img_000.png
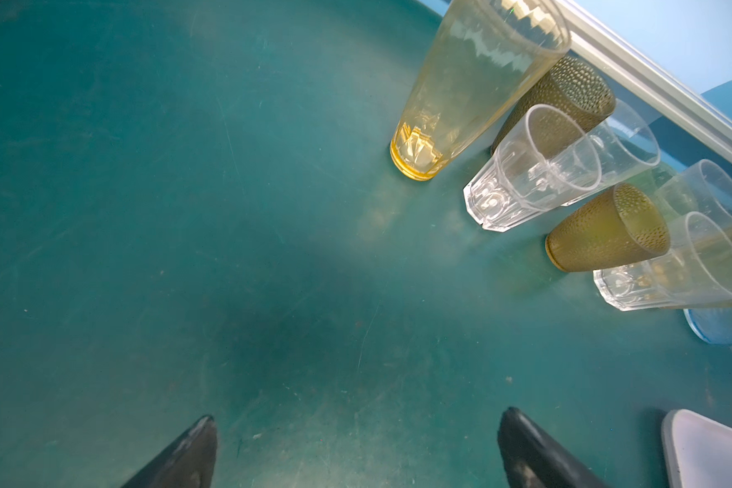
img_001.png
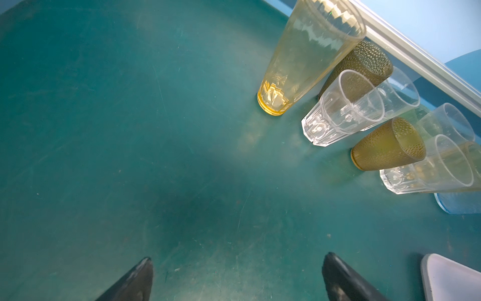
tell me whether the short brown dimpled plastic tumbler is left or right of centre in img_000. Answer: right
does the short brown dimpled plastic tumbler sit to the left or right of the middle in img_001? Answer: right
